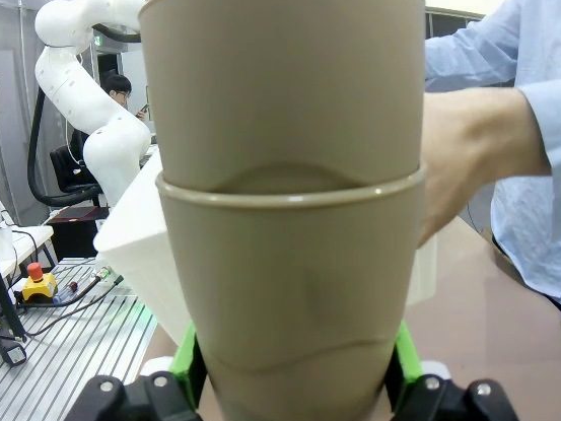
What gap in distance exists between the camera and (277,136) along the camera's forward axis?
0.215ft

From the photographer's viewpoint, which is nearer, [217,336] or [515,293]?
[217,336]

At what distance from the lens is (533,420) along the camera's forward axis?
27.1 centimetres

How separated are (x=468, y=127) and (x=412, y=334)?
33.5 centimetres

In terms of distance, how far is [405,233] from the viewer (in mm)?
81

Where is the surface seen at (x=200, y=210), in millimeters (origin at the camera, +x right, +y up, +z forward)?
(-16, 0, 74)

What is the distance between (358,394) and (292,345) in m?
0.033

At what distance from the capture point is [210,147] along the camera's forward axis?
69 mm

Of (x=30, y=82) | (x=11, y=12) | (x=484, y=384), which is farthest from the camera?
(x=30, y=82)

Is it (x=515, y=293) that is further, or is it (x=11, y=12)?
(x=11, y=12)

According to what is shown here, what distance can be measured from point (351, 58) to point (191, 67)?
3.0 cm

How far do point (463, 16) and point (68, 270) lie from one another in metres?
6.834

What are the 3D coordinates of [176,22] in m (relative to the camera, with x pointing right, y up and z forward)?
(-0.020, 0.036, 0.062)

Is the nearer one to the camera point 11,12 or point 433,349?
point 433,349

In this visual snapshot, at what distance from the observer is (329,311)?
0.261 ft

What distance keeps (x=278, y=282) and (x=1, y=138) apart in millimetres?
4087

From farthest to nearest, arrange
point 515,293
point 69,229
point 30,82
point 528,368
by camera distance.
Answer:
1. point 30,82
2. point 69,229
3. point 515,293
4. point 528,368

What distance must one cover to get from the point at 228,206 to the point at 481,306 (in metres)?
0.528

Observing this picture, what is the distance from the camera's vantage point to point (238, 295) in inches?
3.13

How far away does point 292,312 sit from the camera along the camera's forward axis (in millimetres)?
79

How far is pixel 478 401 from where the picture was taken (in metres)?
0.077

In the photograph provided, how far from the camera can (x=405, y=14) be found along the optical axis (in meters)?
0.064

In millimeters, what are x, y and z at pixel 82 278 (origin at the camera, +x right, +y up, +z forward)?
(-537, -184, 877)
